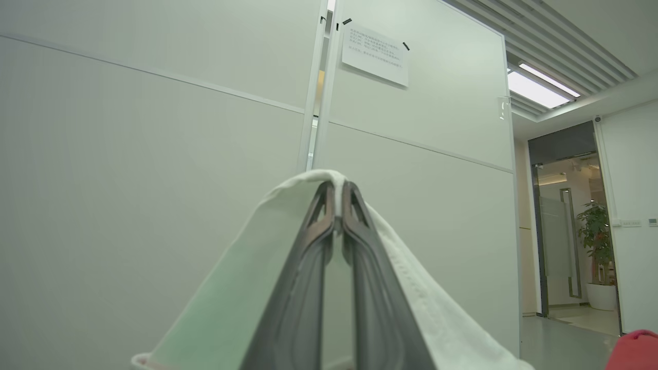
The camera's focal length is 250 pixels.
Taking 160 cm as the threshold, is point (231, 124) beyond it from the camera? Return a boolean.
false

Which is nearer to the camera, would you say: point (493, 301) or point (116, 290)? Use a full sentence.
Comparing point (493, 301) with point (116, 290), the nearer to the camera is point (116, 290).

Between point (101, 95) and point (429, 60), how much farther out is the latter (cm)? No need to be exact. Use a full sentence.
The additional distance from the camera to point (429, 60), beyond point (101, 95), is 45 cm.

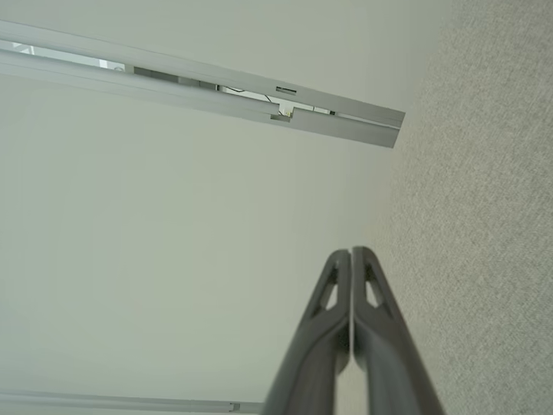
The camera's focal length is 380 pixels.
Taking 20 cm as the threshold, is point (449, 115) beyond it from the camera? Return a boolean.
true

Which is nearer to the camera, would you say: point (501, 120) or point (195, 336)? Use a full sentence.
Comparing point (501, 120) with point (195, 336), the nearer to the camera is point (501, 120).

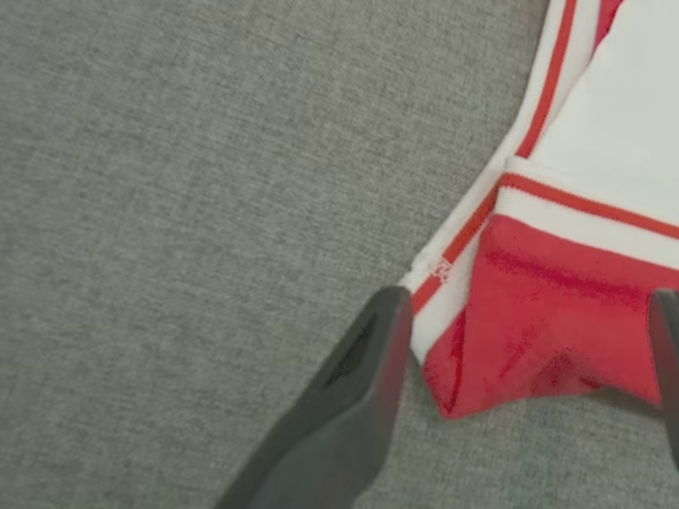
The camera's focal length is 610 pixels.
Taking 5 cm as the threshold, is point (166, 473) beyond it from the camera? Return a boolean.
true

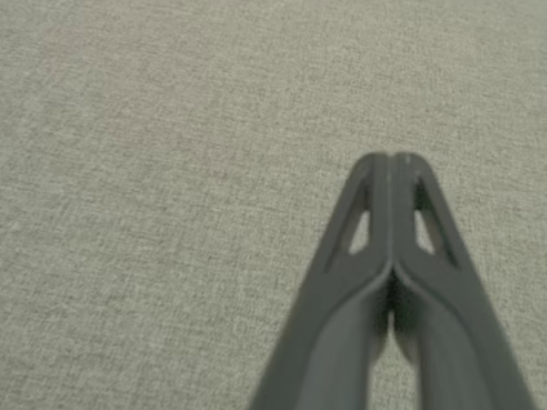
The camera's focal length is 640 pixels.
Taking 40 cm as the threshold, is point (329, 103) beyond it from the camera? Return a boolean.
false

